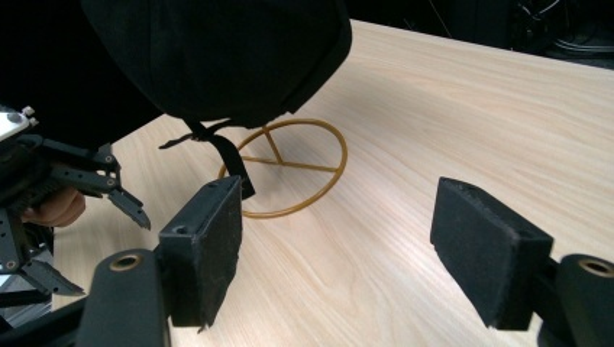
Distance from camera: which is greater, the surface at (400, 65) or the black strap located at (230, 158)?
The surface at (400, 65).
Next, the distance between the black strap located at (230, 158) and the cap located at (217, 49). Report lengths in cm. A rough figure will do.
11 cm.
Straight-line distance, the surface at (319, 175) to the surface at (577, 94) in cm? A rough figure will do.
28 cm.
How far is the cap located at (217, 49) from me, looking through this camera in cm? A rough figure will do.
20 cm.
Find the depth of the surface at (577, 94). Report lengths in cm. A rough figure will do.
32 cm.
